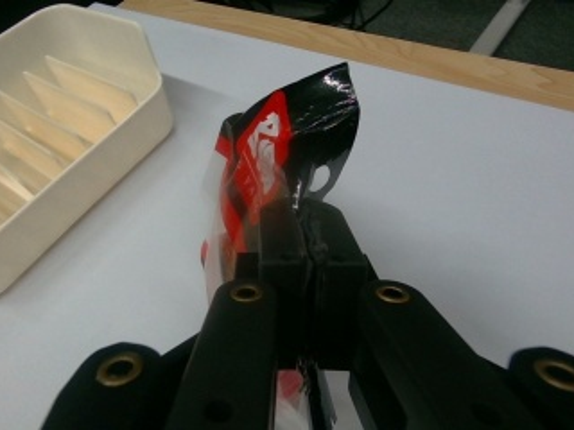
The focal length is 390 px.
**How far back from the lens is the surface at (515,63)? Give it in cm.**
about 37.5cm

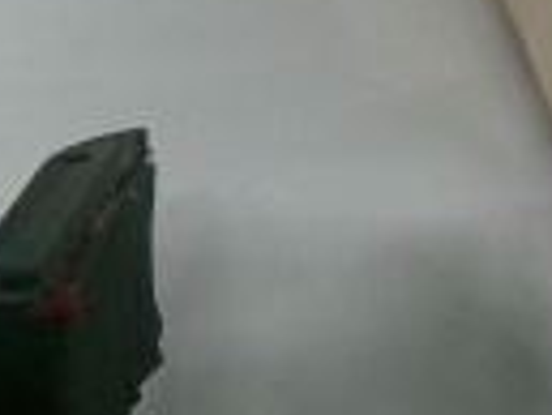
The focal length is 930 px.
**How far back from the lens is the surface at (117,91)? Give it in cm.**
about 15.0cm

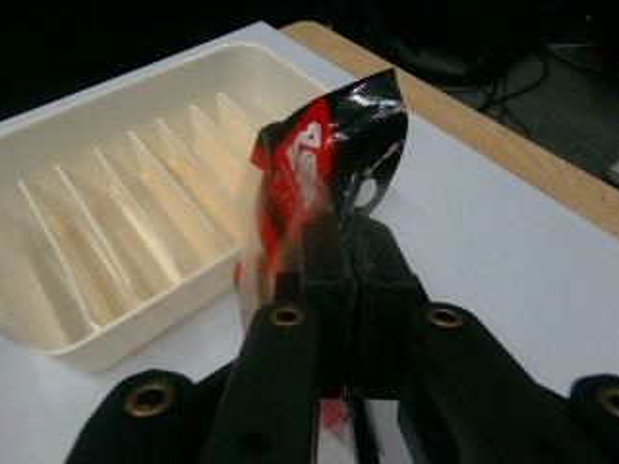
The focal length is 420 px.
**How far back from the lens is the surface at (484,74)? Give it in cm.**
about 157.2cm

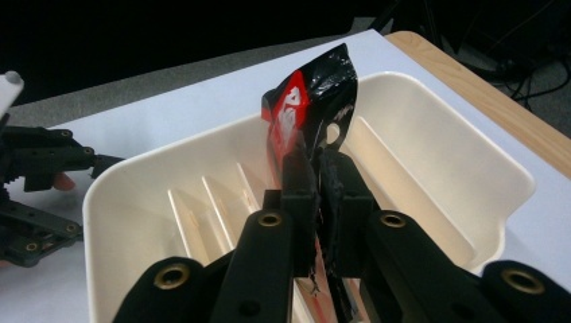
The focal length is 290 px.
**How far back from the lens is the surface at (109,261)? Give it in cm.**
about 15.7cm

